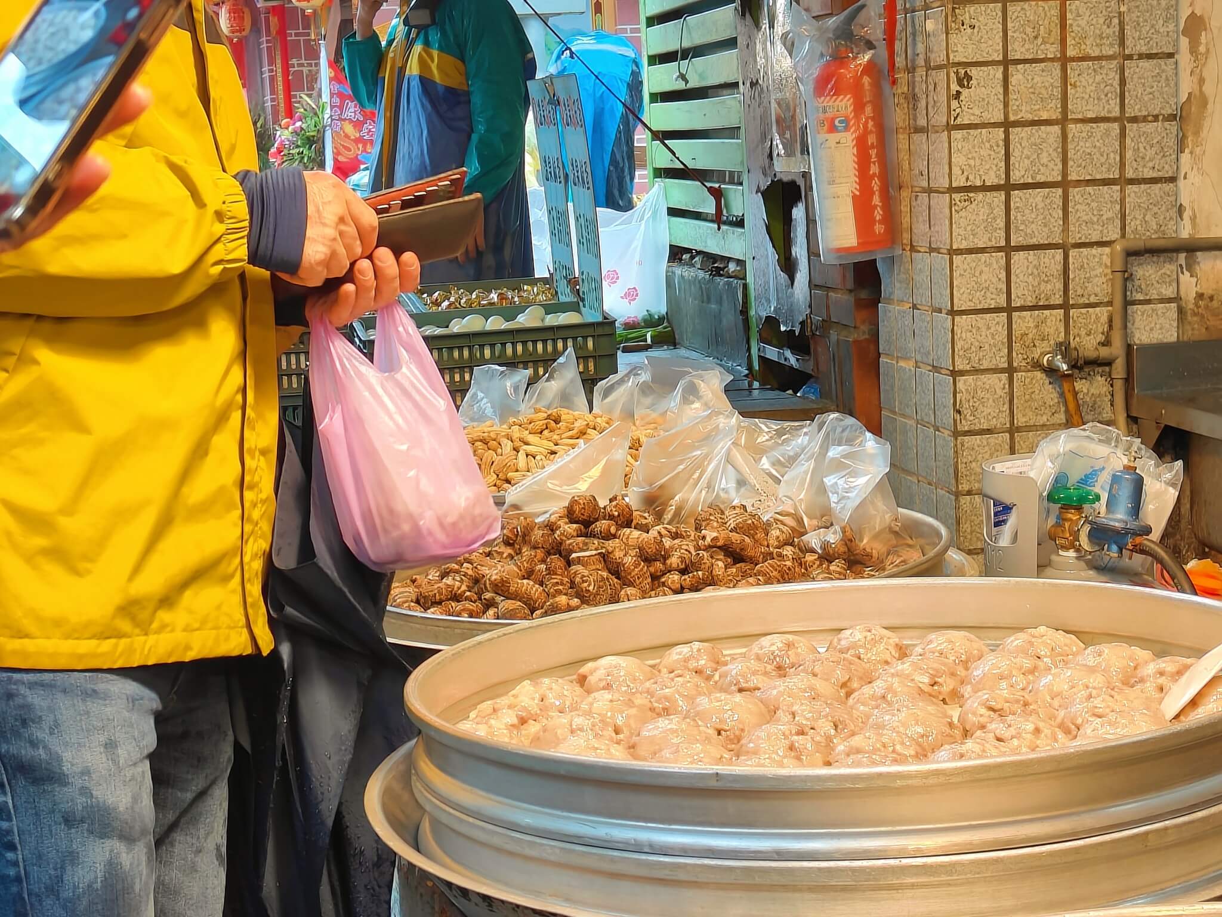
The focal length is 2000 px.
Estimate the distance from the camera to the pink plastic bag located at (395, 450). Measure in meters. Roughly is fine. Reply in plain English.
Answer: It's 2.2 meters away.
Taking the large aluminum tray located at (477, 627) as the reference, how far behind it is the red fire extinguisher located at (852, 148) in depth, in meters? Roughly is fine. Reply in plain English.
Answer: Depth difference is 1.2 meters.
Is the vertical sign with chinese characters located at (578, 191) more in the foreground than the spot at (946, 414)? Answer yes or no.
Answer: No.
How far off is the spot at (434, 206) from whoever took this picture, in meters? Roughly is fine. Reply in plain English.
Answer: That's 2.2 meters.
What is the distance between the camera and the spot at (441, 625), in meters? Roughly is fine. Reply in plain English.
Answer: I'd estimate 2.6 meters.
The spot at (1009, 302) — depth, in meters? Roughly is fine. Reply in plain English.
Answer: It's 3.7 meters away.
